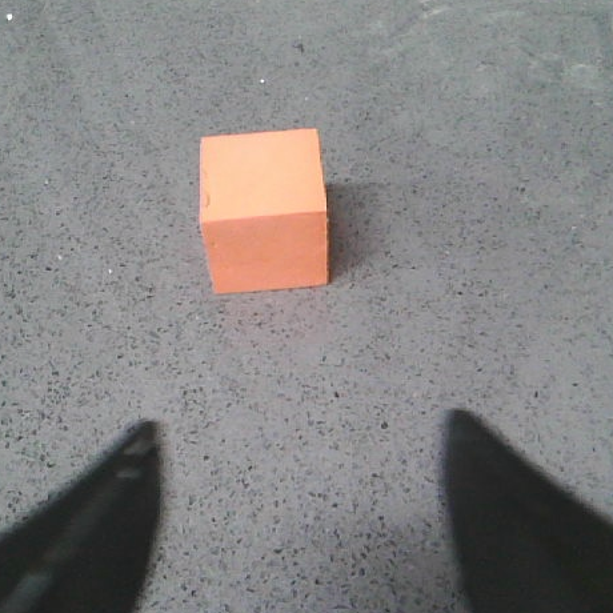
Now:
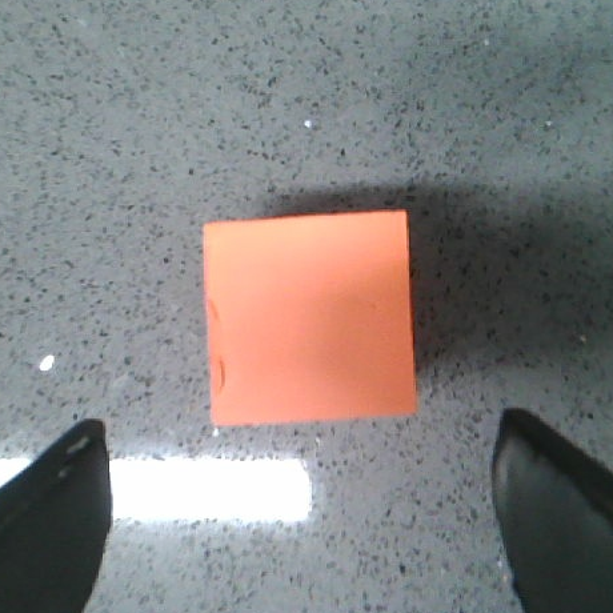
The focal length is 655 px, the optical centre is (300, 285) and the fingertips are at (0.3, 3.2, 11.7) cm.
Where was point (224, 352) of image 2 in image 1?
[210, 190]
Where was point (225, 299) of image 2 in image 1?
[212, 167]
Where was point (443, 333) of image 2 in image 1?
[356, 254]
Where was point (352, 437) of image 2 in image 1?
[296, 314]
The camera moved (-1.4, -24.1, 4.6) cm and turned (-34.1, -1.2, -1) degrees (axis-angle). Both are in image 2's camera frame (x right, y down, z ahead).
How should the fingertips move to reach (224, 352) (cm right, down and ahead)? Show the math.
Same point in image 1: (210, 190)
Lens distortion: small
Corrected for the turn = (210, 190) rotated by (34.1, 1.2, 1) degrees = (203, -313)
Shift in y = -313 - 352 = -665 px
Pixels from centre = -313 - 285 = -598 px
Depth = (focal length · move down - pixels from centre · move ahead) / shift = (655 · (-24.1) - (-598) · 4.6) / (-665) = (-15785.5 - (-2750.8)) / (-665) = -13034.7 / (-665) = 19.6 cm
Right of the camera = (x - centre x) · depth / focal length = (224 - 300) · 19.6 / 655 = -2.3 cm
Down from the camera = (y - centre y) · depth / focal length = (352 - 285) · 19.6 / 655 = 2.0 cm
Offset = (right, down, depth) - fingertips = (-2.3, 2.0, 19.6) - (0.3, 3.2, 11.7) = (-2.6, -1.2, 7.9) cm
If I closed now, would that point be between the fingertips? no
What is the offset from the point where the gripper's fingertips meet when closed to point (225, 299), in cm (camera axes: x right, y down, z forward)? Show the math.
Same point in image 1: (212, 167)
Lens distortion: small
Corrected for the turn = (212, 167) rotated by (34.1, 1.2, 1) degrees = (203, -355)
Shift in y = -355 - 299 = -654 px
Pixels from centre = -355 - 285 = -640 px
Depth = (focal length · move down - pixels from centre · move ahead) / shift = (655 · (-24.1) - (-640) · 4.6) / (-654) = (-15785.5 - (-2944)) / (-654) = -12841.5 / (-654) = 19.6 cm
Right of the camera = (x - centre x) · depth / focal length = (225 - 300) · 19.6 / 655 = -2.2 cm
Down from the camera = (y - centre y) · depth / focal length = (299 - 285) · 19.6 / 655 = 0.4 cm
Offset = (right, down, depth) - fingertips = (-2.2, 0.4, 19.6) - (0.3, 3.2, 11.7) = (-2.5, -2.8, 7.9) cm
If I closed now, would that point be between the fingertips? no
